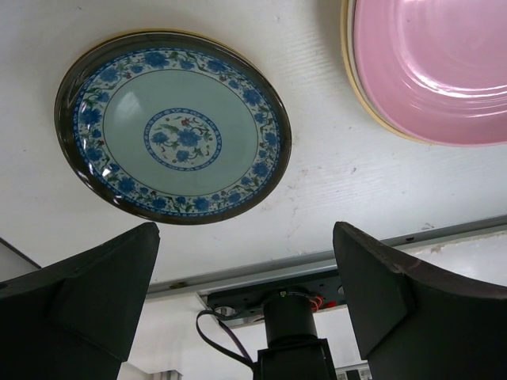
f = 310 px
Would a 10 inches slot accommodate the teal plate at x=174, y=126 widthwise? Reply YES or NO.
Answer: YES
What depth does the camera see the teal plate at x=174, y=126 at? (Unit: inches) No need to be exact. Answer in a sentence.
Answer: I'd estimate 8 inches.
